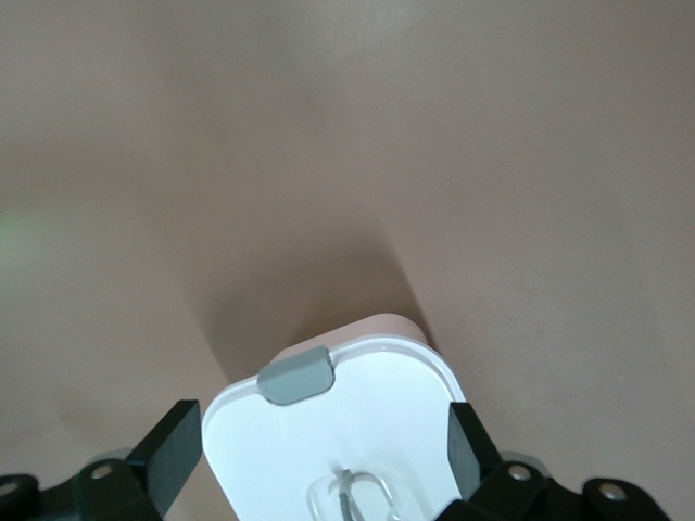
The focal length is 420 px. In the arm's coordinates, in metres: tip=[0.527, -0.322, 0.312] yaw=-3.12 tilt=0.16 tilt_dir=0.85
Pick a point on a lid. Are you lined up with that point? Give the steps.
Lid: pixel (333, 434)
Spot straight below the gripper: (372, 261)
Offset right in the image ≈ -0.026 m
Offset up in the image ≈ -0.118 m
Image right, in the arm's axes = (cos(yaw), sin(yaw)) = (cos(-3.12), sin(-3.12)) = (-1.000, -0.022)
Image up, in the arm's axes = (-sin(yaw), cos(yaw)) = (0.022, -1.000)
Move = offset right × image right + offset up × image up = -0.026 × (-1.000, -0.022) + (-0.118) × (0.022, -1.000) = (0.023, 0.119) m
New position = tip + move = (0.527, -0.322) + (0.023, 0.119) = (0.550, -0.203) m
Length of the move = √(0.023² + 0.119²) = 0.121 m
Lined up (within 0.02 m)? 0.121 ≥ 0.02, so no
